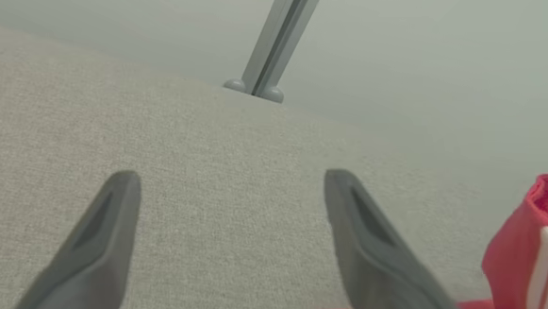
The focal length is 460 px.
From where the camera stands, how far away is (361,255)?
8.3 cm

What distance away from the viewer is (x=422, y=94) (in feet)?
2.864

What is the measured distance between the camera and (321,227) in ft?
1.069

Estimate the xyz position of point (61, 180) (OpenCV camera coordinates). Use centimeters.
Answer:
(-12.2, 1.5, 26.2)

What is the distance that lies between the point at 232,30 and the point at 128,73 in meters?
0.334

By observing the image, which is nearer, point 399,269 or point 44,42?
point 399,269

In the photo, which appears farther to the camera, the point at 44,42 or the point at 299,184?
the point at 44,42

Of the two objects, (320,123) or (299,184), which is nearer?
(299,184)

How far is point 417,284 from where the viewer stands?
0.077 meters

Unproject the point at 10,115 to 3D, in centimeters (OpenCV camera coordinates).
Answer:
(-17.1, -2.5, 28.9)

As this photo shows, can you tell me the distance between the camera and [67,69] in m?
0.372

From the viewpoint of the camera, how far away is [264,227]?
302mm

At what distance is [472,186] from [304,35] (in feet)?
1.221

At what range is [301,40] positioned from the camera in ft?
2.491

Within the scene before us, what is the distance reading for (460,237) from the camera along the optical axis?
1.309 ft

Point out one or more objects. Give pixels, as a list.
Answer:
- garment [543, 263]

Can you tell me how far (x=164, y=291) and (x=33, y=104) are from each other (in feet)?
0.546

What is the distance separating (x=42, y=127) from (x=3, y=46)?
0.410 feet
